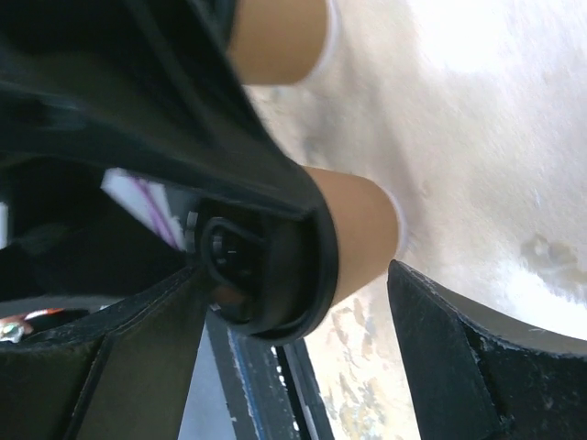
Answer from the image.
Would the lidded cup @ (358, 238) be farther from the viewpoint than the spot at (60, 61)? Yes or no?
Yes
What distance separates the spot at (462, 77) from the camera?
175 mm
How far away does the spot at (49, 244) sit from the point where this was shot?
152 mm
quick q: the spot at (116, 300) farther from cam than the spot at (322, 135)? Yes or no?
No
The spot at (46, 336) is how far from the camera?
73 mm
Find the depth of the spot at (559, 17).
145 mm
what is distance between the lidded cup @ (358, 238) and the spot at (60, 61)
124 mm
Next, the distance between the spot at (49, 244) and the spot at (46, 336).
97 mm
